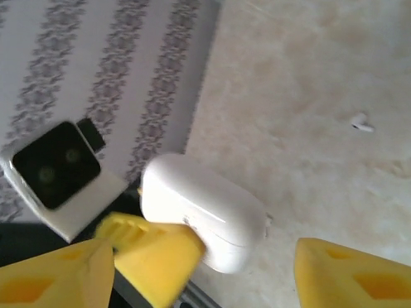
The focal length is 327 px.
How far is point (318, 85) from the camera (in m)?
0.501
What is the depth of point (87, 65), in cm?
73.3
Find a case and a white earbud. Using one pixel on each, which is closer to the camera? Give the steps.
Case: pixel (202, 207), depth ≈ 12.9 cm
White earbud: pixel (360, 123), depth ≈ 42.5 cm
Comparison: 12.9 < 42.5
Answer: case
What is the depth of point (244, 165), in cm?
59.5
